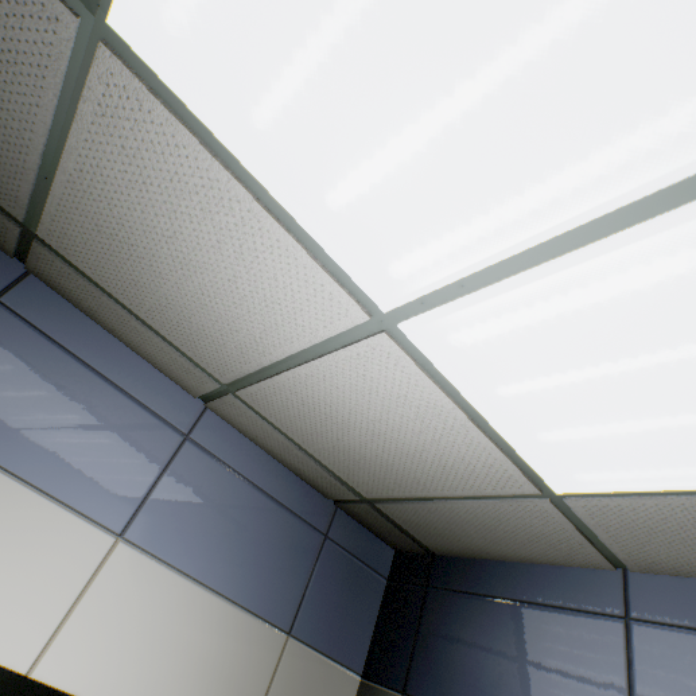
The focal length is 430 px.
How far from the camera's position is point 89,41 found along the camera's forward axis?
3.10 feet

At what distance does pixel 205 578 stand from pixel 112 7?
82.8 inches

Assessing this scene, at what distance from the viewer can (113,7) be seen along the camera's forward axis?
86cm

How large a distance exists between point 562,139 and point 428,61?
27 centimetres

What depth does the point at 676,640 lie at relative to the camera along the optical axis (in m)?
1.67

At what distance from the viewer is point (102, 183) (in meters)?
1.25

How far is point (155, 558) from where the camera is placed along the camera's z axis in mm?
1865

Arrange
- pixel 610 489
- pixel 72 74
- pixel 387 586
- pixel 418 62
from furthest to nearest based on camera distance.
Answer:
1. pixel 387 586
2. pixel 610 489
3. pixel 72 74
4. pixel 418 62

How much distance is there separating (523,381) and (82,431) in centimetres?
174

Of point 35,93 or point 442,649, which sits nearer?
point 35,93

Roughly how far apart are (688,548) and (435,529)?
41.7 inches

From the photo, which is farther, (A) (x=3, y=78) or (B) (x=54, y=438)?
(B) (x=54, y=438)

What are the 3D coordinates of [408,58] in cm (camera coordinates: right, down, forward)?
(11, -52, 76)

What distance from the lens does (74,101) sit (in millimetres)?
1083

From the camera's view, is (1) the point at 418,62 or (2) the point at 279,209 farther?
(2) the point at 279,209

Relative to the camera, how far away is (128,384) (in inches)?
77.6

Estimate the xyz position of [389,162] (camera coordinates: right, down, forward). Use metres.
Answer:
(0.09, -0.40, 0.91)

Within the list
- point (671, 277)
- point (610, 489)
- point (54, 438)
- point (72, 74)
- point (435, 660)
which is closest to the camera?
point (671, 277)

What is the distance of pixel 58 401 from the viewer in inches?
69.5

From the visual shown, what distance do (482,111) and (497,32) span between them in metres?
0.12

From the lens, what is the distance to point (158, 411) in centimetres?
203

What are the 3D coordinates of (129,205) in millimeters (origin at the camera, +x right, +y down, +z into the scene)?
(-674, -440, 1284)

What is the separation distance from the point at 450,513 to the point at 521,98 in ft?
6.01
